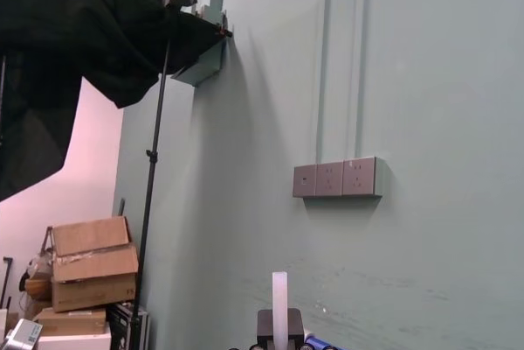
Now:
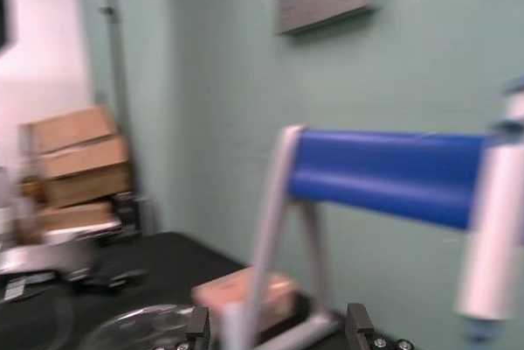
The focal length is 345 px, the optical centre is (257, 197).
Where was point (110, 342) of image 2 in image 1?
out of view
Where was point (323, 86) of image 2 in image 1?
[330, 248]
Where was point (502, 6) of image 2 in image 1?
[483, 222]
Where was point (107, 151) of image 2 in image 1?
[120, 261]
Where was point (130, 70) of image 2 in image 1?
[156, 189]
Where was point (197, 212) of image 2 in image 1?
[196, 338]
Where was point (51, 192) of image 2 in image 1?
[55, 294]
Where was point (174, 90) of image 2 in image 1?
[193, 217]
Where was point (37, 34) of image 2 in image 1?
[81, 145]
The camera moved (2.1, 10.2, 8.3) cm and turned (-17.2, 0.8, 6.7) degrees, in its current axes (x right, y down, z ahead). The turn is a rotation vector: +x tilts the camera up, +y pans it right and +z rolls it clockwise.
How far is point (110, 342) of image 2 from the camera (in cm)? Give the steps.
In image 1: out of view, so can't triangulate
Estimated depth ≈ 28.6 cm
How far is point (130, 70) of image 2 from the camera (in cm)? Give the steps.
In image 1: (156, 189)
Lens distortion: small
With the camera's turn undone = (156, 189) rotated by (17.2, -0.8, -6.7) degrees = (139, 95)
Parallax in y = 95 − 70 = 25 px
Pixels from centre = 95 − 197 = -102 px
Depth = (focal length × move down − pixels from centre × move ahead) / parallax = (345 × 10.2 − (-102) × 8.3) / 25 = (3519 − (-846.6)) / 25 = 4365.6 / 25 = 174.6 cm
